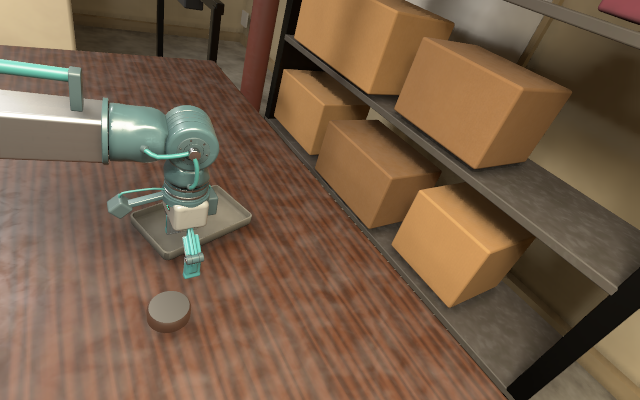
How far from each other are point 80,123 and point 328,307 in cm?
52.4

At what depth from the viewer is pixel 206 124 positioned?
0.50m

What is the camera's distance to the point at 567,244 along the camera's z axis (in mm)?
1019

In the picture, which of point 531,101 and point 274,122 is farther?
point 274,122

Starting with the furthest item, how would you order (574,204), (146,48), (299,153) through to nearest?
(146,48) → (299,153) → (574,204)

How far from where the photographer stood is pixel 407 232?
1507 mm

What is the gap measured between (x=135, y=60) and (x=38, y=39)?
1649 millimetres

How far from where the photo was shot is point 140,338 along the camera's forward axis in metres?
0.60

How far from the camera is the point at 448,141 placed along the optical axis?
1.27 meters

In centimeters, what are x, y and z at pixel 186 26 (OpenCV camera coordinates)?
(-149.9, -194.8, 421.1)

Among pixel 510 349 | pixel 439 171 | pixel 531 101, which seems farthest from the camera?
pixel 439 171

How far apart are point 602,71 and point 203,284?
1.92 meters

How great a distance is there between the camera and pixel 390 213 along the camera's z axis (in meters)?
1.65

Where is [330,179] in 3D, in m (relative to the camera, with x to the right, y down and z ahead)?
(0.051, -0.100, 1.825)

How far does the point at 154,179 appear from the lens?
2.992 feet

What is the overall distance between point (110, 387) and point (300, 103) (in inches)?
66.99

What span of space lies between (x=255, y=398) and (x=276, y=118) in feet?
6.18

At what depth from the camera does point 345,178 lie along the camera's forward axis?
1.73m

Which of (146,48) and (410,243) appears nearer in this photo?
(410,243)

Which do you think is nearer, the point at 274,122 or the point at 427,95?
the point at 427,95

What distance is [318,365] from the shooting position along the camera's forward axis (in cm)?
64.0

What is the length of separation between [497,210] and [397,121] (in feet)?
1.72

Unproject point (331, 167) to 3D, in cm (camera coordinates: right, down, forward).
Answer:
(5.5, -15.6, 180.5)
